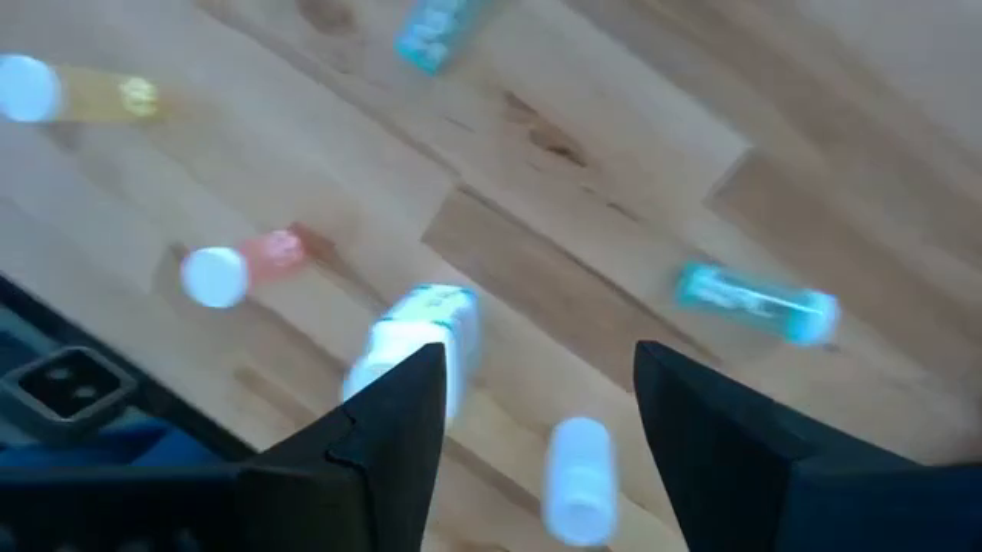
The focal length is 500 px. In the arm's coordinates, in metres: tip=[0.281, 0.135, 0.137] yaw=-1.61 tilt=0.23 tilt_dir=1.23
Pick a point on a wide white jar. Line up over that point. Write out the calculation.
Wide white jar: at (411, 336)
Spot straight below the gripper: (587, 230)
Error right in the picture ≈ -0.066 m
Error up in the picture ≈ -0.033 m
Picture right, in the arm's axes = (cos(yaw), sin(yaw)) = (cos(-1.61), sin(-1.61)) = (-0.039, -0.999)
Picture up, in the arm's axes = (-sin(yaw), cos(yaw)) = (0.999, -0.039)
Move = error right × picture right + error up × picture up = -0.066 × (-0.039, -0.999) + (-0.033) × (0.999, -0.039) = (-0.030, 0.067) m
Goal = tip + move = (0.281, 0.135) + (-0.030, 0.067) = (0.251, 0.202) m
Distance to move = √((-0.030)² + 0.067²) = 0.073 m
Lined up before the move (within 0.02 m)? 0.073 ≥ 0.02, so no
